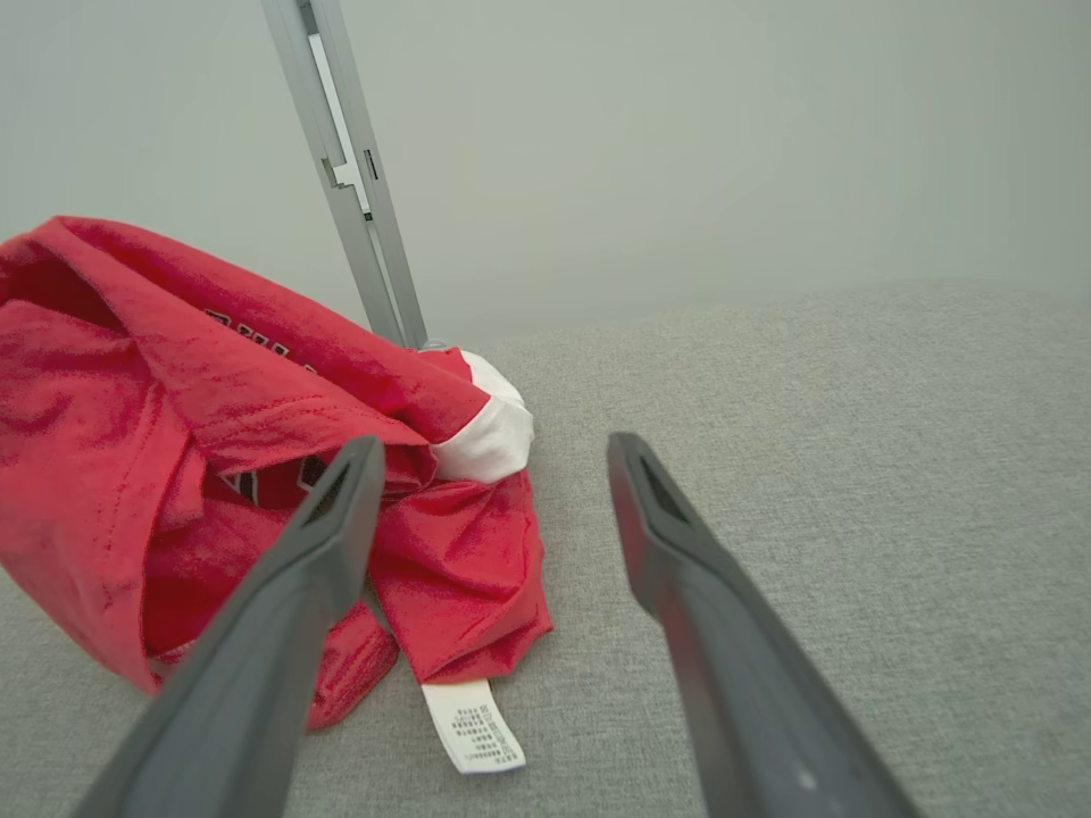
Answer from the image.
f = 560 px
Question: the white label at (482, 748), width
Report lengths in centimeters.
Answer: I'd say 2.2 centimeters.

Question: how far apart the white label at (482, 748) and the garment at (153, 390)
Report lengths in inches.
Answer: Close to 6.2 inches.

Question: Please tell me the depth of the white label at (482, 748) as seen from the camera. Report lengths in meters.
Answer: 0.175 meters or so.

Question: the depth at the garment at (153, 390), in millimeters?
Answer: Looks like 184 millimeters.

